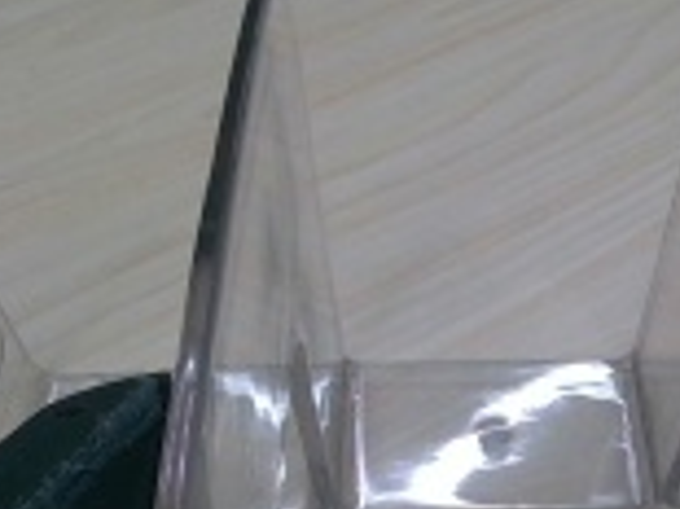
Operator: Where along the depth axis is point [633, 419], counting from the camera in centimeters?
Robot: approximately 24.0 centimeters
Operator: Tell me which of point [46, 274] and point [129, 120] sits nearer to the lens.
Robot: point [46, 274]
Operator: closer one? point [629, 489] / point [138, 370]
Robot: point [629, 489]
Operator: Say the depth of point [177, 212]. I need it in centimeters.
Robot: approximately 31.1 centimeters
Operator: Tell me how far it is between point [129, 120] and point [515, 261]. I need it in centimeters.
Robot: approximately 14.4 centimeters
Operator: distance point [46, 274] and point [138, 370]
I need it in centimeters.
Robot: approximately 4.9 centimeters
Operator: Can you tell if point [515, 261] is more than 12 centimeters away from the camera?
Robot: yes
